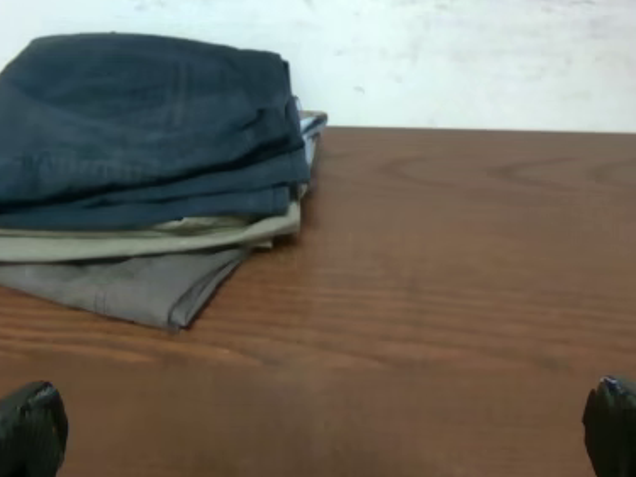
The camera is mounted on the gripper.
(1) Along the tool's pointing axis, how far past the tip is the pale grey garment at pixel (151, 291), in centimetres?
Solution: About 21.2 centimetres
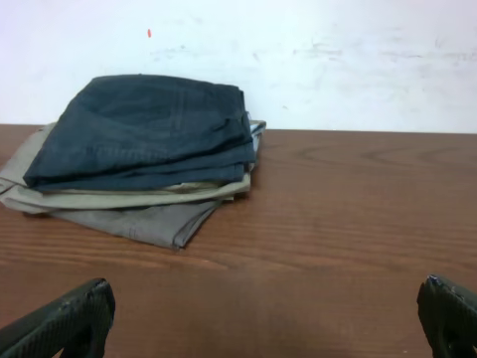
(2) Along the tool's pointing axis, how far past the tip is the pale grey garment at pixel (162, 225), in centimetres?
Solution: About 21.2 centimetres
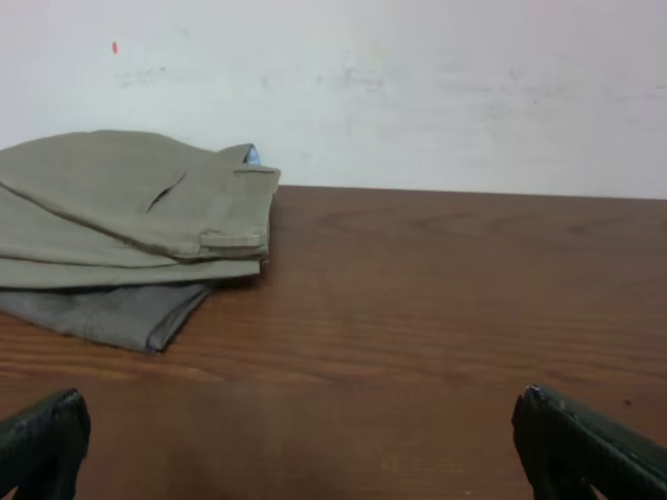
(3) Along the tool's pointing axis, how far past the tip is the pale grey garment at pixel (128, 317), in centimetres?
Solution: About 20.8 centimetres
